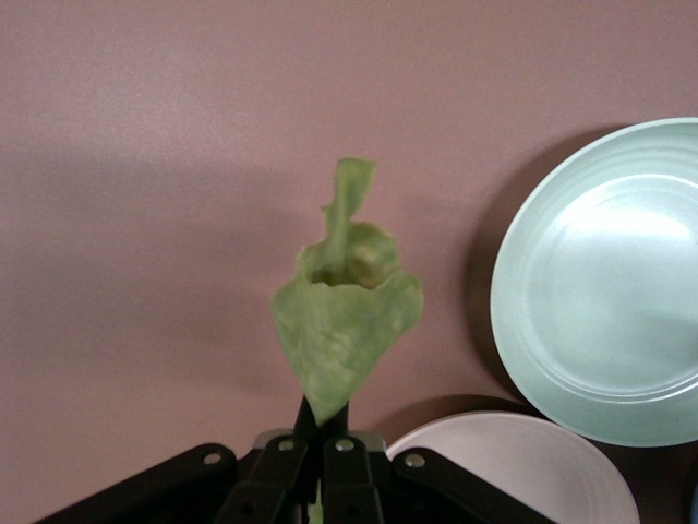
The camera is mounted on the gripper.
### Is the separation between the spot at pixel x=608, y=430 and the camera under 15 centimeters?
No

